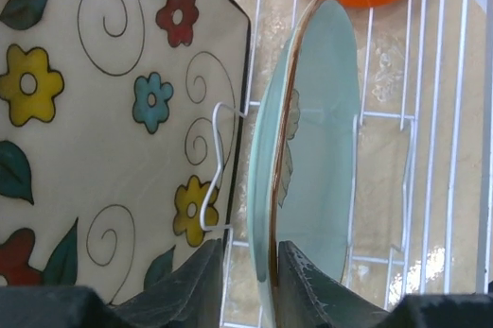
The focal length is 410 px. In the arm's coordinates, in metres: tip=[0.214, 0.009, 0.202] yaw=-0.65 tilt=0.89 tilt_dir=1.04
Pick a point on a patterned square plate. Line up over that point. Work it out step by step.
Patterned square plate: pixel (64, 103)
Spot straight below the gripper: (282, 224)
Error right in the image ≈ -0.088 m
Error up in the image ≈ 0.061 m
Image right, in the arm's axes = (cos(yaw), sin(yaw)) = (cos(-0.65), sin(-0.65)) = (0.796, -0.605)
Image up, in the arm's axes = (-sin(yaw), cos(yaw)) = (0.605, 0.796)
Move = error right × image right + error up × image up = -0.088 × (0.796, -0.605) + 0.061 × (0.605, 0.796) = (-0.033, 0.102) m
New position = tip + move = (0.214, 0.009) + (-0.033, 0.102) = (0.181, 0.111) m
Length of the move = √((-0.033)² + 0.102²) = 0.107 m
Already lined up (within 0.02 m)? 0.107 ≥ 0.02, so no
